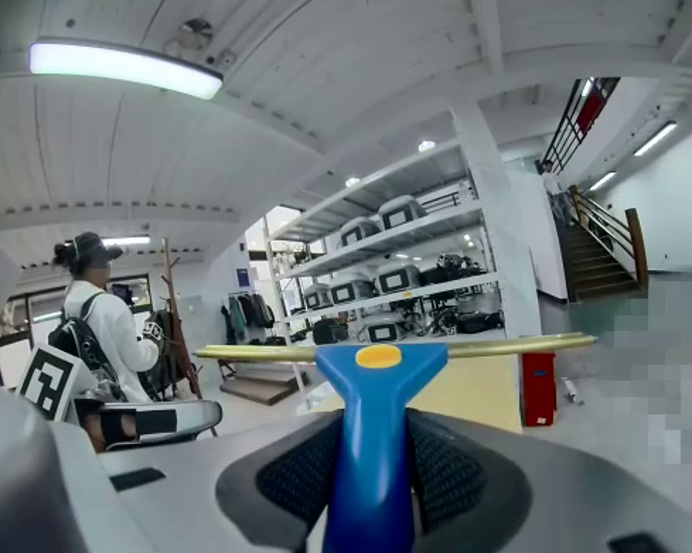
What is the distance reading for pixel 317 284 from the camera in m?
2.084

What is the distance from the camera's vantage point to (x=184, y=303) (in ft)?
12.034

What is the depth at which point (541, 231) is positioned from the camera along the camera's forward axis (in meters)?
2.694

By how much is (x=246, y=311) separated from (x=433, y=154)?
4.633 m

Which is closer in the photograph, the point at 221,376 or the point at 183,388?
the point at 183,388

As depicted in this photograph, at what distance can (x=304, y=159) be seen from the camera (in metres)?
2.464

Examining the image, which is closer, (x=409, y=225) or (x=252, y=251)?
(x=409, y=225)

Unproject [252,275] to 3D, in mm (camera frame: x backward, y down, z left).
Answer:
(-5221, -69, 2321)

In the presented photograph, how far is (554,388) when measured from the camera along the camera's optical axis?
0.771m

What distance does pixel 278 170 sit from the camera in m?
2.660

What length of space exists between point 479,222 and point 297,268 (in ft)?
5.087

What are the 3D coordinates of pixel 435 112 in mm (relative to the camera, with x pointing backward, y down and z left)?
(-1686, -1578, -774)

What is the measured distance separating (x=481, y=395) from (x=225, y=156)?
2888mm

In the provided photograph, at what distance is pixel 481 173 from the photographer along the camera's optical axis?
4.475 ft

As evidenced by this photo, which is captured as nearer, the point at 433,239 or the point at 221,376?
the point at 433,239

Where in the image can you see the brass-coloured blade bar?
(491,345)

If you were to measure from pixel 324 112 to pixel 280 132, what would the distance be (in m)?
0.479

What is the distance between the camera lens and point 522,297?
1.204m
